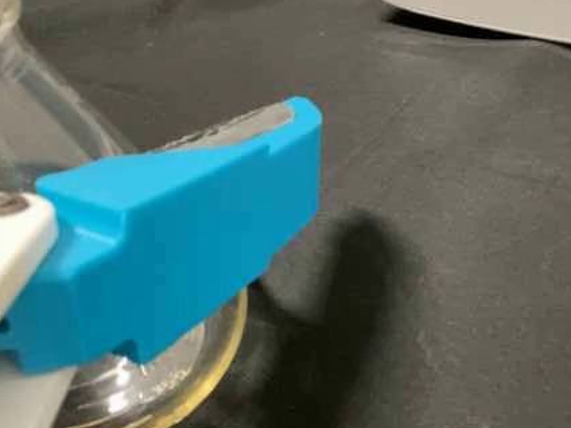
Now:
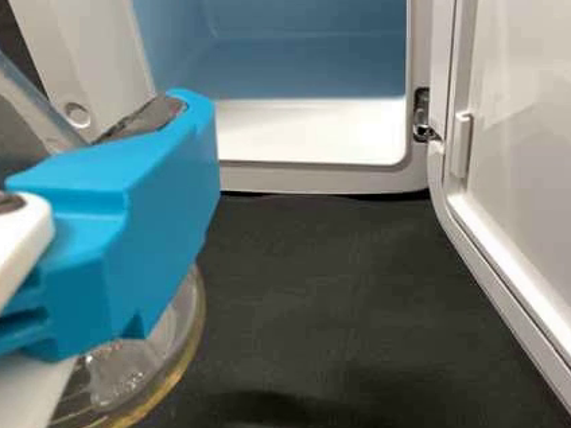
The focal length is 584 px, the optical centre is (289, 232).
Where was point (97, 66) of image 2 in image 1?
out of view
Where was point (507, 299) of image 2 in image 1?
out of view
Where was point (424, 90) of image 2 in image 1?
out of view
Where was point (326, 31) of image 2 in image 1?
out of view
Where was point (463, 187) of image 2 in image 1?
out of view
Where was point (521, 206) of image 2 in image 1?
out of view
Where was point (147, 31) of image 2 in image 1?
out of view
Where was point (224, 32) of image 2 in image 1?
out of view
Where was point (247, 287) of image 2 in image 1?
out of view
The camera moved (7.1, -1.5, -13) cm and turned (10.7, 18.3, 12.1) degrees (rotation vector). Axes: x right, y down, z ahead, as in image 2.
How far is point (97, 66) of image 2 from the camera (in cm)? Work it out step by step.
In image 1: out of view, so can't triangulate
Estimated depth ≈ 41.0 cm
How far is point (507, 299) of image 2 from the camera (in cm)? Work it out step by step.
In image 1: out of view, so can't triangulate
Estimated depth ≈ 28.3 cm
